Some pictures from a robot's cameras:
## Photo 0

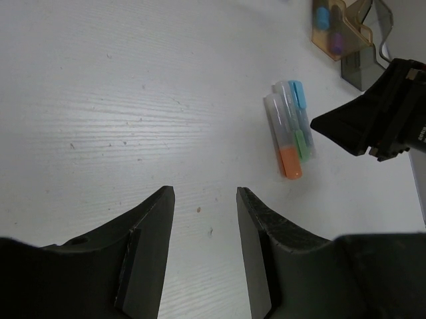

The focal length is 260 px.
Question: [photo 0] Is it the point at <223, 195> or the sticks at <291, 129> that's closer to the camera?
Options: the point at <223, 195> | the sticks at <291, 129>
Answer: the point at <223, 195>

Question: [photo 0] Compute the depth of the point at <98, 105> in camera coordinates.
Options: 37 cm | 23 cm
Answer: 23 cm

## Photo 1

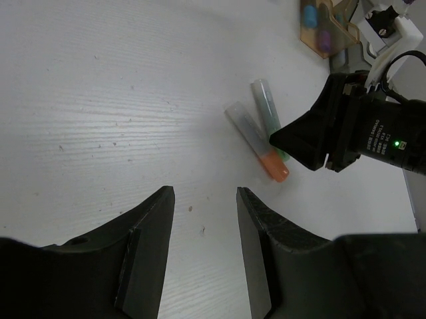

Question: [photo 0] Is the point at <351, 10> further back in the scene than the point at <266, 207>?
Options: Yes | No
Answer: Yes

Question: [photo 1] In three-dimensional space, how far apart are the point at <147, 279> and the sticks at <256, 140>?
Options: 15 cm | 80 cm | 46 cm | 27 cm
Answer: 27 cm

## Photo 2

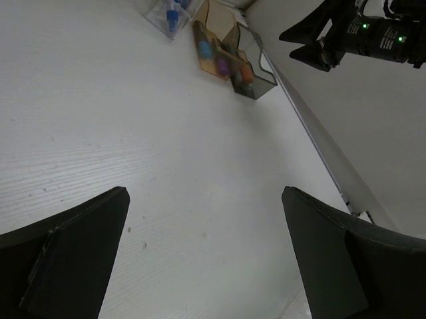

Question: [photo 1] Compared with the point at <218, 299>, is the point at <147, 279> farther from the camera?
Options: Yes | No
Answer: No

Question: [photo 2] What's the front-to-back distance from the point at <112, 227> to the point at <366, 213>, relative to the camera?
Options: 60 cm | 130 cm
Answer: 60 cm

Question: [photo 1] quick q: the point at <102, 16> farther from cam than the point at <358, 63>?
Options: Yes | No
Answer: No

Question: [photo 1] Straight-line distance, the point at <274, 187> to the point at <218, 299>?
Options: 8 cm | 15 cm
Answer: 15 cm

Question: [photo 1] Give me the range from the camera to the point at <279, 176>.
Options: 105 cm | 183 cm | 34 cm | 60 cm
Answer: 34 cm

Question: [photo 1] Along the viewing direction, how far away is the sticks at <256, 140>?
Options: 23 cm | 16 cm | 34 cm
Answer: 34 cm

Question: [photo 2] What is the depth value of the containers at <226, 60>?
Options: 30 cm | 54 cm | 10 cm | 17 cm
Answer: 54 cm

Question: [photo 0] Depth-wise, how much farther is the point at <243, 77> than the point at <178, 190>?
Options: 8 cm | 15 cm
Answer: 8 cm

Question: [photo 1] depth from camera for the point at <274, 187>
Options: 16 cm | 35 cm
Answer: 35 cm

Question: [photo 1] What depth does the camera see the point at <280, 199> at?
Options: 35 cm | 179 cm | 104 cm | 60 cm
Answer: 35 cm

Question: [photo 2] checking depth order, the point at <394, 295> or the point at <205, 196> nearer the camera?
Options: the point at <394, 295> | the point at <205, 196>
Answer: the point at <394, 295>

